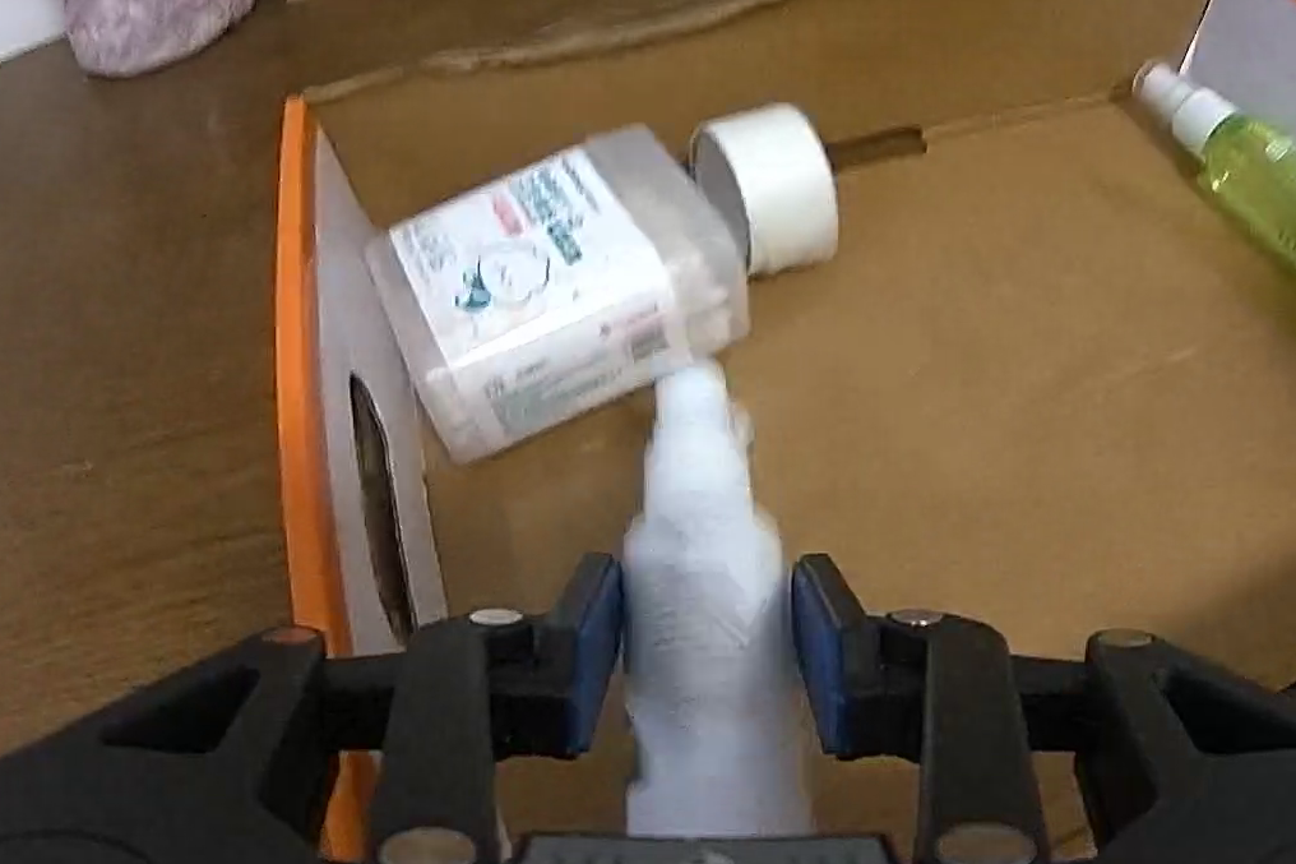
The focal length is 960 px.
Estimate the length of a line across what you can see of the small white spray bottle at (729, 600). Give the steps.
Real size ≈ 2.3 cm
Opposite edges: (627, 602), (787, 599)
Size in the image = √((787 − 627)² + (602 − 599)²) = 160 px
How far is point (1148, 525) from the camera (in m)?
0.22
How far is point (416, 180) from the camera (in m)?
0.26
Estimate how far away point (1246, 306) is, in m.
0.26
